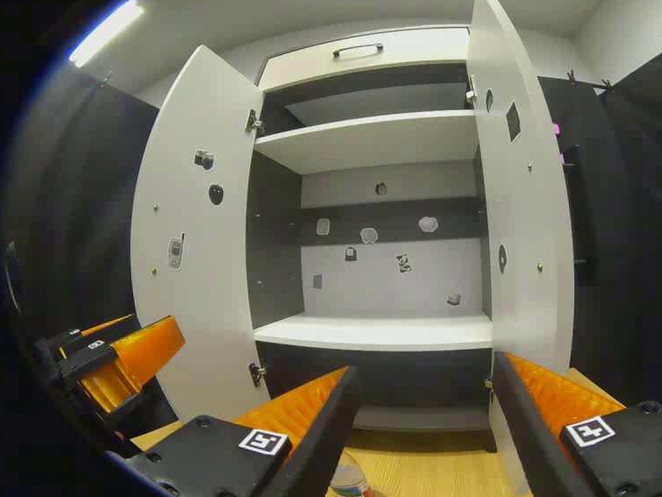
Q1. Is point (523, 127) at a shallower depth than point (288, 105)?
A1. yes

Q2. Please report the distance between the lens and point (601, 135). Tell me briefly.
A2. Point (601, 135) sits 0.600 m from the camera.

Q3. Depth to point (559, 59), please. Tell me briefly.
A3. Point (559, 59) appears at a camera distance of 0.907 m.

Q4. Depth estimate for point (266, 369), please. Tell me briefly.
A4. The estimated depth of point (266, 369) from the camera is 0.592 m.

